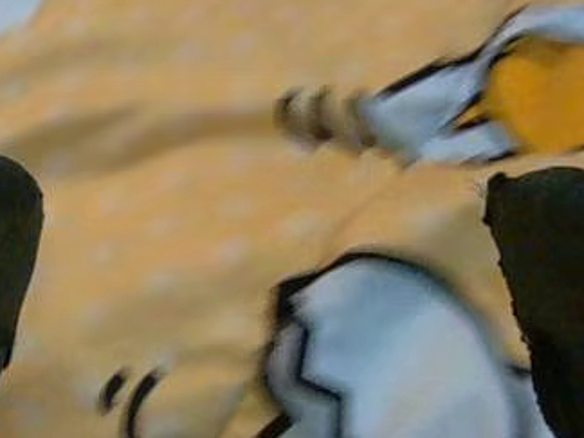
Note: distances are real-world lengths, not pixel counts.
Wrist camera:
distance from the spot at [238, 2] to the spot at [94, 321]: 7.2 inches
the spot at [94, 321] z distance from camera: 10.0 inches
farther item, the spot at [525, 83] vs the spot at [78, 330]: the spot at [525, 83]
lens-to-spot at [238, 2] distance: 14.1 inches
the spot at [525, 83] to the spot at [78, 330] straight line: 8.6 inches
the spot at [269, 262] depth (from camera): 10.2 inches
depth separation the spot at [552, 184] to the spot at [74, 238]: 6.9 inches
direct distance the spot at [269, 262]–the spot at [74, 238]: 3.0 inches
